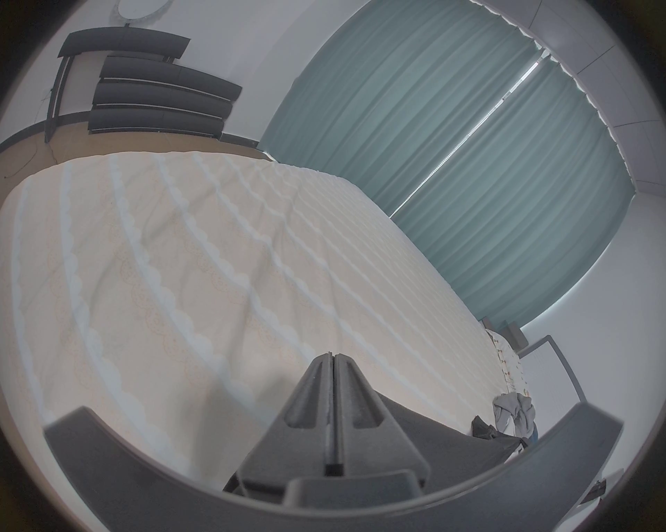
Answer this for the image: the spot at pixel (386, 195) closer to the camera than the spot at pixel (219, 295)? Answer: Nope.
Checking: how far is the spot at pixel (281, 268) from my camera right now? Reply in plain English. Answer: I'd estimate 245 millimetres.
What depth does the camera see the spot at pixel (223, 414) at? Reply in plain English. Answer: The spot at pixel (223, 414) sits about 101 millimetres away.
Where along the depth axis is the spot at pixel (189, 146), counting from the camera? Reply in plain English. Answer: Estimated at 1128 millimetres.
